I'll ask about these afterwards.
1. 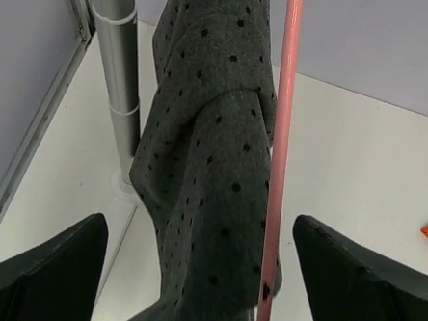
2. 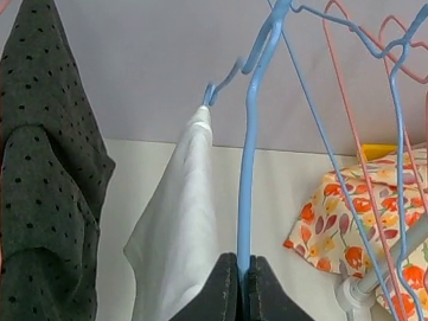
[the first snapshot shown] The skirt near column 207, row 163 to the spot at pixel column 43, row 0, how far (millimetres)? About 436 mm.
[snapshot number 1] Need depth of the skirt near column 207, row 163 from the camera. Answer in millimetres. About 192 mm.
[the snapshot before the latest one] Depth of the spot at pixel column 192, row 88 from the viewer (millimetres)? About 210 mm.
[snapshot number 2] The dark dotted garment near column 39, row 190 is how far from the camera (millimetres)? About 367 mm.
